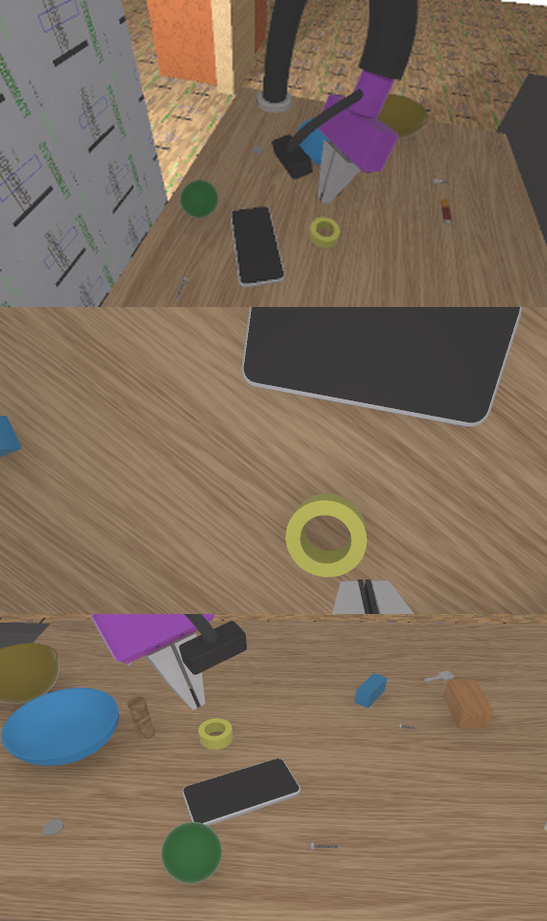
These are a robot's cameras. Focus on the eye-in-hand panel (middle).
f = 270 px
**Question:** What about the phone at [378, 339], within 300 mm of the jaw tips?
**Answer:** yes

